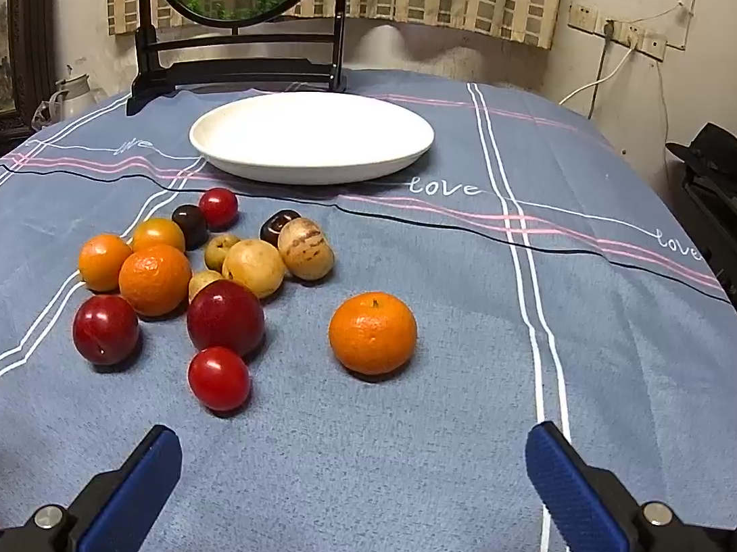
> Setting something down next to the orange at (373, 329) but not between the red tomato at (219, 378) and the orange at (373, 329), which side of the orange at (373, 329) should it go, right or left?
right
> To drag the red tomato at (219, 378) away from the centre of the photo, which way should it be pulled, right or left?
left
